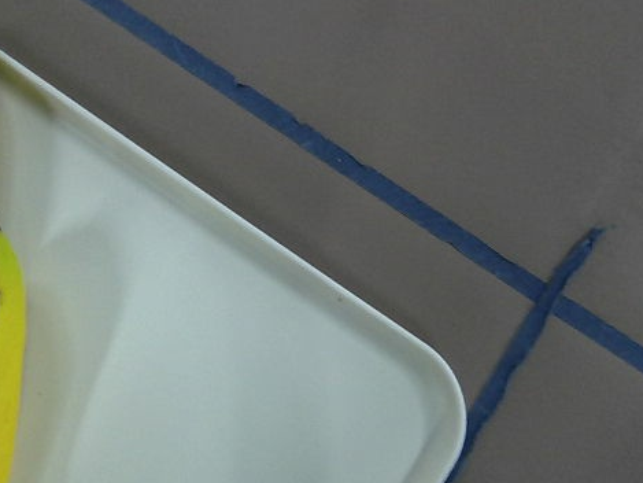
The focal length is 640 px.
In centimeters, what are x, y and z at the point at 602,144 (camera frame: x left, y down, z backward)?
(-12.7, -4.4, -29.0)

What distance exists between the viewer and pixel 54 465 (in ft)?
0.860

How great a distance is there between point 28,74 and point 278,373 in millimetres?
167

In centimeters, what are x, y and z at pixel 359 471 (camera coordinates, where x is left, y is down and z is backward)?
(-1.6, 9.7, -26.5)

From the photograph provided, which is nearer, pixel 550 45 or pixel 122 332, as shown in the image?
pixel 122 332

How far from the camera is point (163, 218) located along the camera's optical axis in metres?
0.278

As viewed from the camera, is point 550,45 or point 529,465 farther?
point 550,45

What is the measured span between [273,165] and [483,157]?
0.308ft

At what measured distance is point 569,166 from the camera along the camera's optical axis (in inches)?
11.33

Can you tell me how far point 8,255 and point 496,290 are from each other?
201mm

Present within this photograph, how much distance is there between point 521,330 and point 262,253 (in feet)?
0.386

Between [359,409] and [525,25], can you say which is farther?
[525,25]

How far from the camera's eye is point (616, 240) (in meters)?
0.284

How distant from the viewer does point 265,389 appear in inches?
10.58

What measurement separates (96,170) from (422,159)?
144 mm

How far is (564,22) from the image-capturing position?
297 mm

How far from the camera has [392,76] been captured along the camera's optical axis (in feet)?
0.955

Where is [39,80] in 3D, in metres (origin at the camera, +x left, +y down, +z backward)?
(0.121, -0.069, -0.276)

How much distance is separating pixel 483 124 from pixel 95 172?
0.173m

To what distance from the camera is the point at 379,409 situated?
0.268 meters

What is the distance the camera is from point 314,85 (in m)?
0.290
